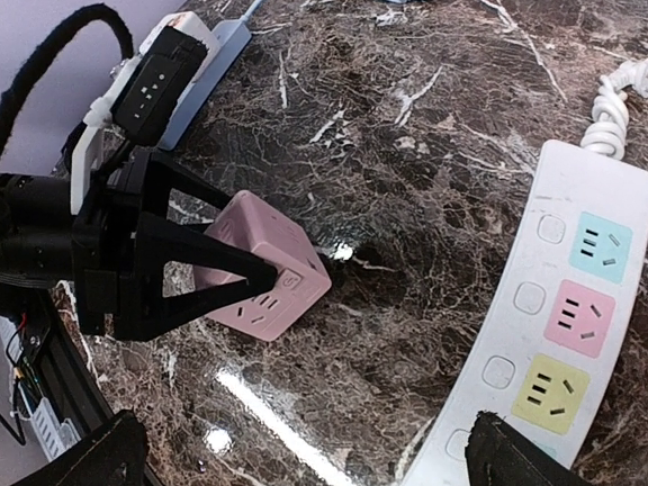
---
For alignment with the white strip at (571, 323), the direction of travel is right.
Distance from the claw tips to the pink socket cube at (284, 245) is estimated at 13.2 cm.
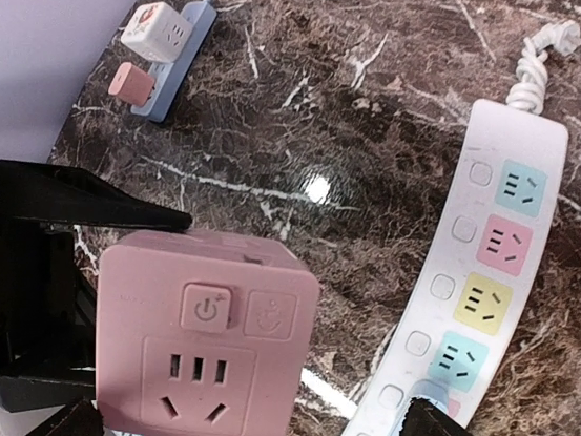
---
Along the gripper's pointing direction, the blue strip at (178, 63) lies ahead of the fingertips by 38.9 cm.
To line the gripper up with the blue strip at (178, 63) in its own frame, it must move 11.2 cm up.
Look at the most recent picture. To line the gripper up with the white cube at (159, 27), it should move 10.5 cm left and 15.4 cm up.
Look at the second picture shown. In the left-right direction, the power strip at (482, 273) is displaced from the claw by 15.2 cm right.
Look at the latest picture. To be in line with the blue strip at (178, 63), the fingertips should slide 9.2 cm left.
